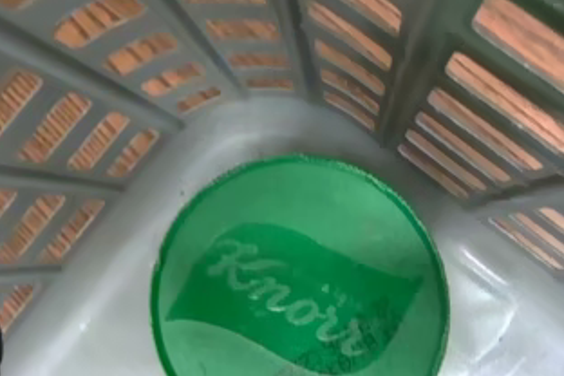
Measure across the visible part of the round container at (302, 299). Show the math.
True size ≈ 6.8 cm
Opposite edges: (152, 303), (447, 303)
Size in pixels = 447 − 152 = 295 px
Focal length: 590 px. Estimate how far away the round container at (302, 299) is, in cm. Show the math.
Depth = focal length × true size ÷ size in pixels = 590 × 6.8 ÷ 295 = 13.6 cm
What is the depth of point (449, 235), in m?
0.198
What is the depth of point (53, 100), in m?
0.148
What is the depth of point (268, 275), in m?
0.136
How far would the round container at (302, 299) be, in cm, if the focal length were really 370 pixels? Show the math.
Depth = focal length × true size ÷ size in pixels = 370 × 6.8 ÷ 295 = 8.5 cm
